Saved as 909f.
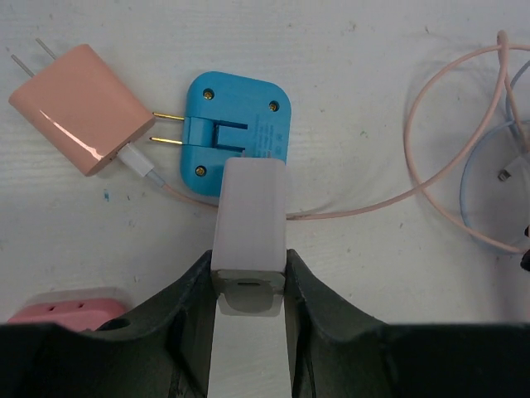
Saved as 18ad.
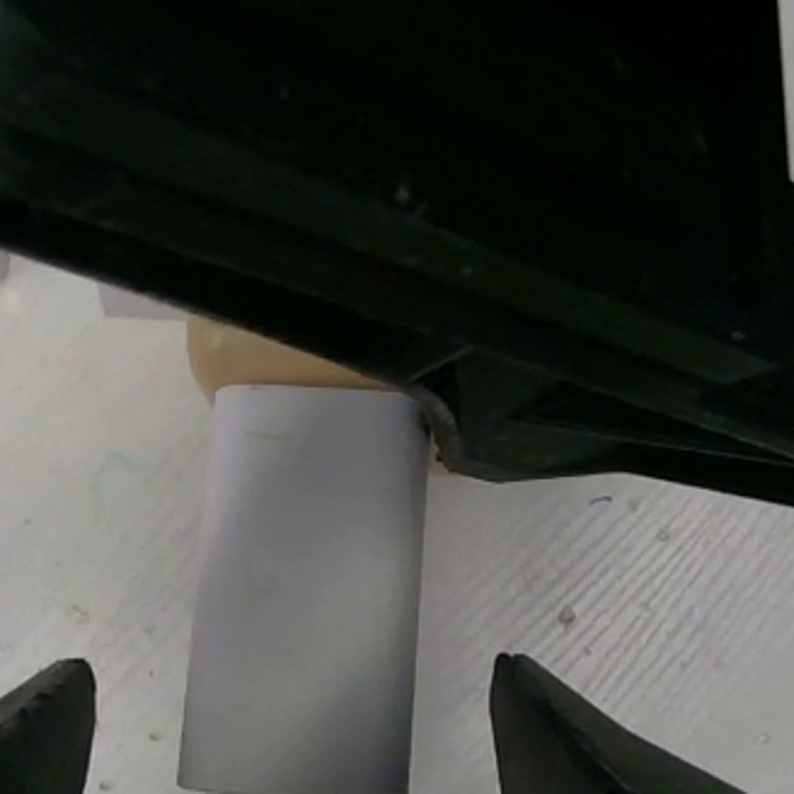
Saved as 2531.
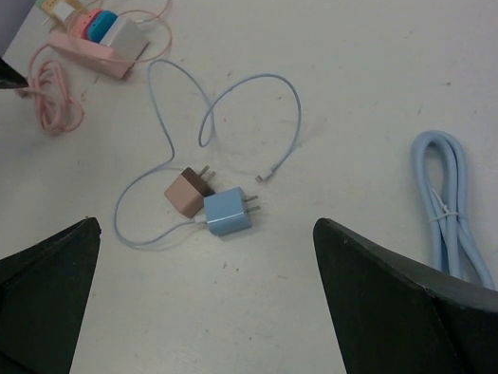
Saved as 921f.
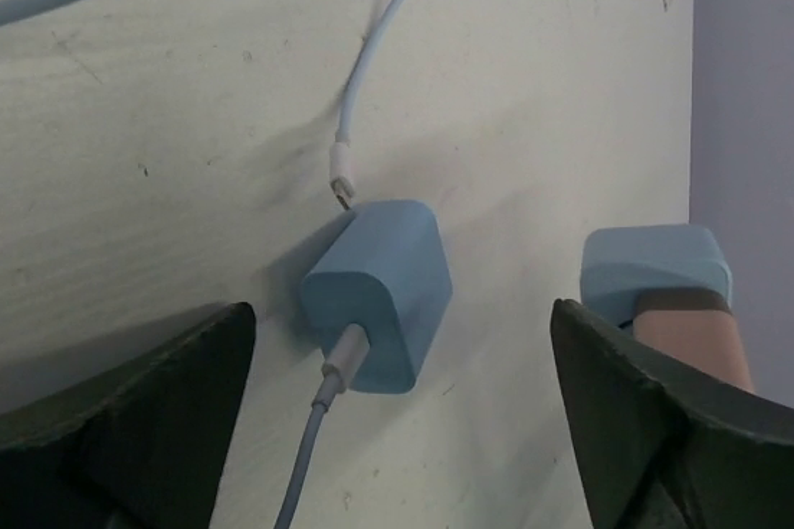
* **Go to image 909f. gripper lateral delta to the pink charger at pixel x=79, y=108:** 7.5 cm left
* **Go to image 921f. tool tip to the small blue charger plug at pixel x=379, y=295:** 0.7 cm
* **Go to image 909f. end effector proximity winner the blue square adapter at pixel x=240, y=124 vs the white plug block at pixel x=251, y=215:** The white plug block
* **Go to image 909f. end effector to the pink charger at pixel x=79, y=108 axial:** 4.3 cm
